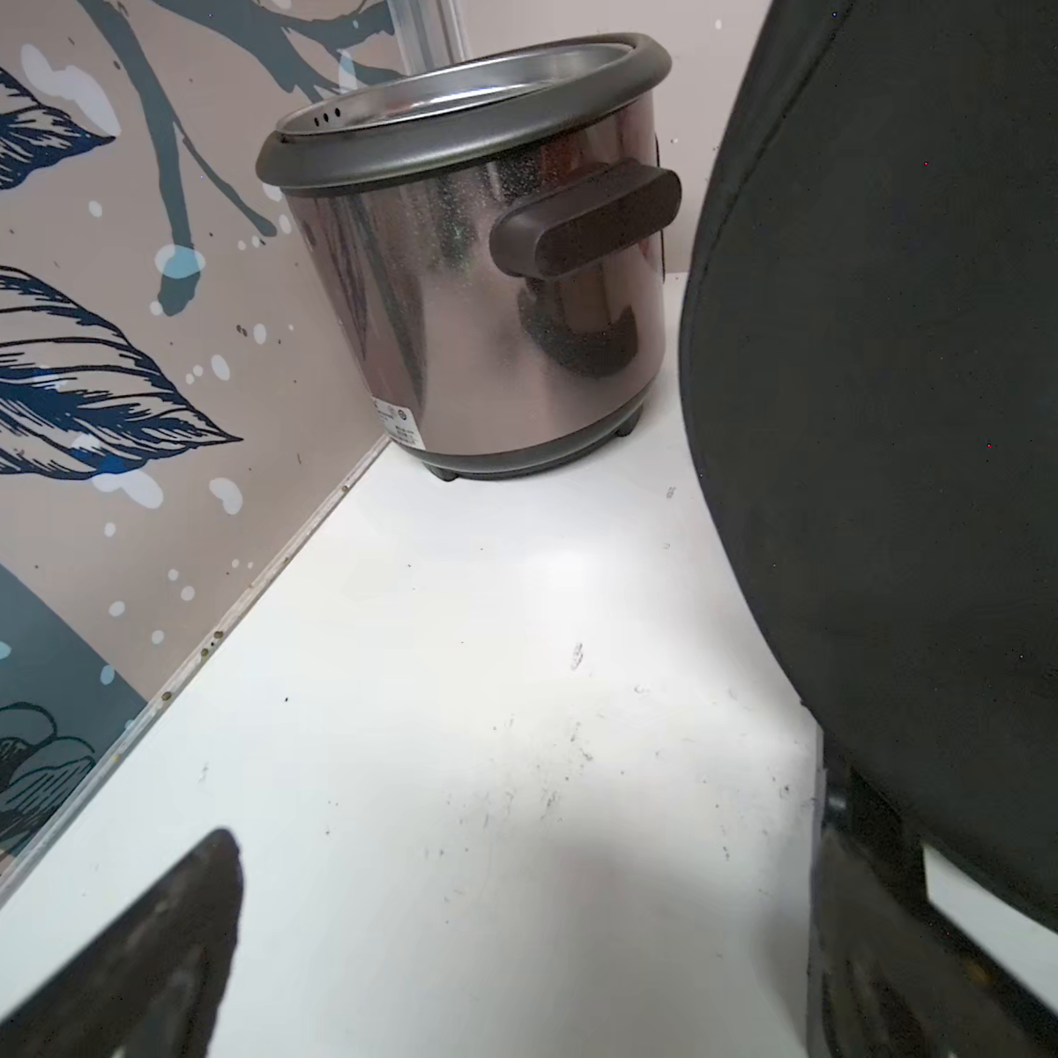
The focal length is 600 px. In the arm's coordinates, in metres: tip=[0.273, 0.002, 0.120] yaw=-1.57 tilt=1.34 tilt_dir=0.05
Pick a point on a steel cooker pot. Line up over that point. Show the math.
Steel cooker pot: at (481, 192)
Spot straight below the gripper: (595, 1032)
Gap right in the picture: about -0.008 m
Gap up in the picture: about 0.219 m
Picture right, in the arm's axes = (cos(yaw), sin(yaw)) = (cos(-1.57), sin(-1.57)) = (0.001, -1.000)
Picture up, in the arm's axes = (-sin(yaw), cos(yaw)) = (1.000, 0.001)
Move = gap right * picture right + gap up * picture up = -0.008 * (0.001, -1.000) + 0.219 * (1.000, 0.001) = (0.219, 0.008) m
Goal = tip + move = (0.273, 0.002) + (0.219, 0.008) = (0.492, 0.010) m
Distance to move = sqrt(0.219^2 + 0.008^2) = 0.219 m
Lined up before moving (within 0.02 m)? 0.219 >= 0.02, so no
